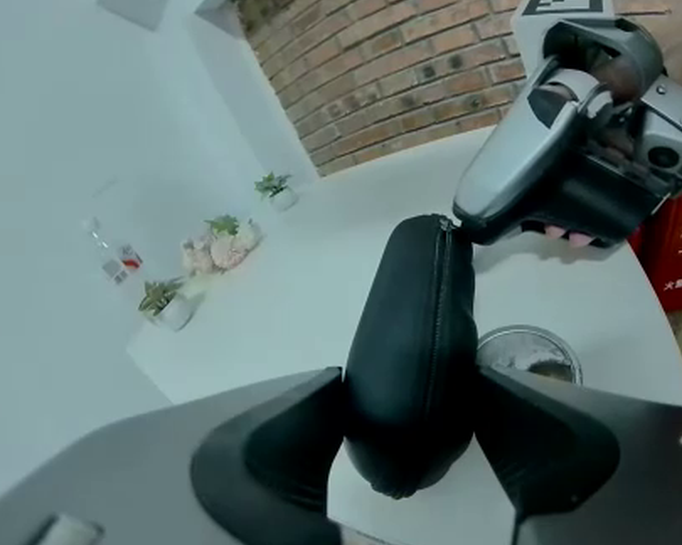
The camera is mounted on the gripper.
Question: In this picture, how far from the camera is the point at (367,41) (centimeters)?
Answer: 52.8 cm.

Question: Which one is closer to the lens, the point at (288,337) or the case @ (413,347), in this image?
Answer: The case @ (413,347).

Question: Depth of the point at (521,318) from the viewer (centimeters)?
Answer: 12.9 cm.

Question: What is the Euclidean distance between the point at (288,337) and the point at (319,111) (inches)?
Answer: 29.9 in.

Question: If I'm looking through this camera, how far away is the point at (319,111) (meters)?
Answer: 0.744 m.

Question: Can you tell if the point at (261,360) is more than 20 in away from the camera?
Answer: No.

